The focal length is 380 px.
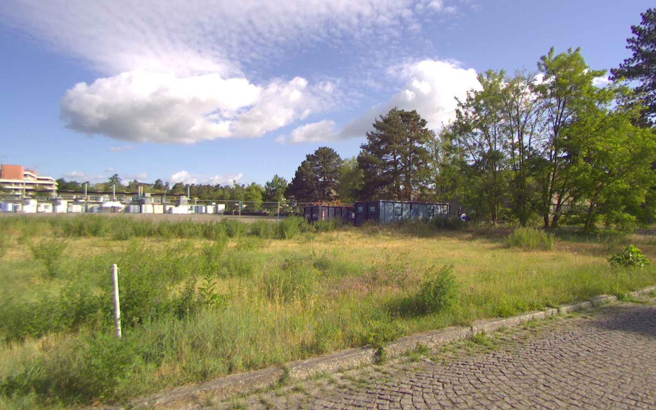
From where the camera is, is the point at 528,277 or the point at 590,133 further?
the point at 590,133

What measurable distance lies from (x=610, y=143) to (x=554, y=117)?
12.0ft

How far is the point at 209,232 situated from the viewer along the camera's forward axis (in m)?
15.9

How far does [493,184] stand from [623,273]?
17639mm

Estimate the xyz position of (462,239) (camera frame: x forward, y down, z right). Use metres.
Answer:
(16.20, 1.43, 5.78)

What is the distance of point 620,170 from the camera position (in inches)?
740

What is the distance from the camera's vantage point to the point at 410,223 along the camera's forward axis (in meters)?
22.2

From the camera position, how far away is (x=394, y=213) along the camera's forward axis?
2380 centimetres

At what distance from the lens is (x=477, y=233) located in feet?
60.9

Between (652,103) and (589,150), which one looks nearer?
(589,150)

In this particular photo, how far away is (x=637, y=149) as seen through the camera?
56.1ft

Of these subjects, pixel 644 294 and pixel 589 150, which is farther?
pixel 589 150

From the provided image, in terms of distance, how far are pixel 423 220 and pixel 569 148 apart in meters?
8.73

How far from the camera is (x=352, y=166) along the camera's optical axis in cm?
7790

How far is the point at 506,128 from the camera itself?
85.9 ft

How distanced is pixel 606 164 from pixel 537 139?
7.09 meters

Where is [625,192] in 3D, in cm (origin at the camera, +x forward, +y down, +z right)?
(1735, -56, 1366)

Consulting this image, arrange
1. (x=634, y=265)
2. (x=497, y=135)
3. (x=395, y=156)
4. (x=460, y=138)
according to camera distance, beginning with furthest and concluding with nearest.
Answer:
(x=395, y=156), (x=460, y=138), (x=497, y=135), (x=634, y=265)

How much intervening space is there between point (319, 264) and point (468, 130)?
18.0 m

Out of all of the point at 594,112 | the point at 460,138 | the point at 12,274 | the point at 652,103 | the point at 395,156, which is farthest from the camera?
the point at 395,156

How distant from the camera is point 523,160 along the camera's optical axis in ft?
65.1

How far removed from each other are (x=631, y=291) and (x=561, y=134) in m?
14.0

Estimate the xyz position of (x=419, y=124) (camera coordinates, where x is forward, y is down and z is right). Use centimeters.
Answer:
(6755, -1398, 1654)
